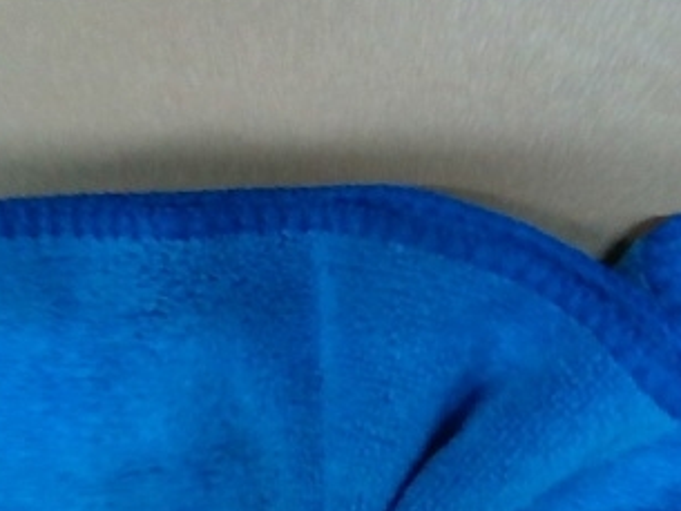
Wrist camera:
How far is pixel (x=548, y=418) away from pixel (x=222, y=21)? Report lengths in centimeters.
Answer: Estimated: 8.7 centimeters.
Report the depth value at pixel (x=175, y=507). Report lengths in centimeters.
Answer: About 15.5 centimeters.
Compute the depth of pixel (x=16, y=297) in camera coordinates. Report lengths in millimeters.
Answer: Its depth is about 151 millimeters.
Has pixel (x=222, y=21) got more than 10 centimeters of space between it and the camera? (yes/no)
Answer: yes
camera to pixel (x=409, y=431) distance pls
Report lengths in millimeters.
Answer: That's 141 millimeters.
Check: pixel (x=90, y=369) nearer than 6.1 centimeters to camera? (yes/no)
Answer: no
